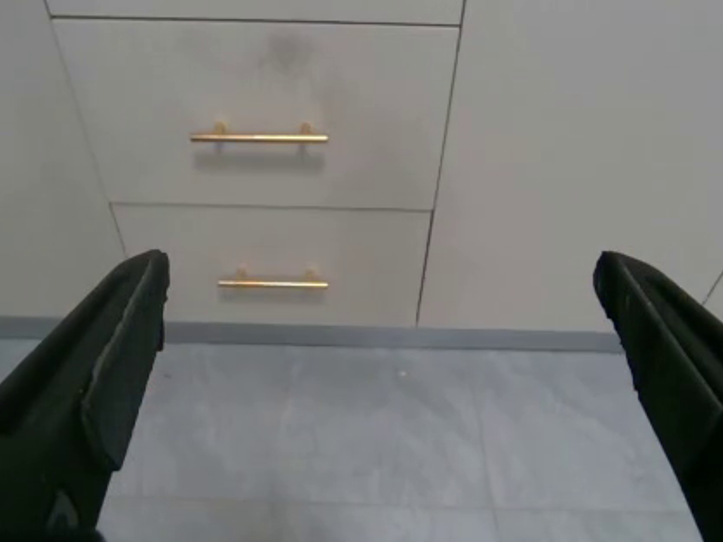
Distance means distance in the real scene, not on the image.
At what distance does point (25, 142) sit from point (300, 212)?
34.1 centimetres

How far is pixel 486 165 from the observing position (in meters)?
0.703

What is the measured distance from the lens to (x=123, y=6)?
0.557 meters

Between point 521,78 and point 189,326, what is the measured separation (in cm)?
65.5

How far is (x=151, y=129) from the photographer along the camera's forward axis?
0.650m

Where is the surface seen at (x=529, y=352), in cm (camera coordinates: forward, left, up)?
(98.4, -29.1, -14.2)

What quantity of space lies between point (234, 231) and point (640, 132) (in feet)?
1.708

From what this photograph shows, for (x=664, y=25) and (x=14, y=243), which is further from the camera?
(x=14, y=243)

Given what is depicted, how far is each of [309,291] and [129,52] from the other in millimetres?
399

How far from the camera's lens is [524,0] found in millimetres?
571

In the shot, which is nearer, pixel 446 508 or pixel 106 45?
pixel 106 45

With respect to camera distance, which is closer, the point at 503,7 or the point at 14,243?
the point at 503,7

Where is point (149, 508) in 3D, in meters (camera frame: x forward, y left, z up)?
(0.782, 0.299, -0.336)

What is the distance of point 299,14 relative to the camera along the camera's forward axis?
0.567m

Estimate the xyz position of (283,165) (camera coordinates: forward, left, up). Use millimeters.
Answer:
(687, 95, 128)

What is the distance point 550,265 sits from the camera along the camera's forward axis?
0.831m

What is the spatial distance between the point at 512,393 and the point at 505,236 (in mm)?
290

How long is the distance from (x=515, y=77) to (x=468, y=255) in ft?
0.865

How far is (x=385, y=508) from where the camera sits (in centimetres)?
78.7

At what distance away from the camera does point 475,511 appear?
0.790 m

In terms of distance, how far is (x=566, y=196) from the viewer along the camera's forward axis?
74.5 cm
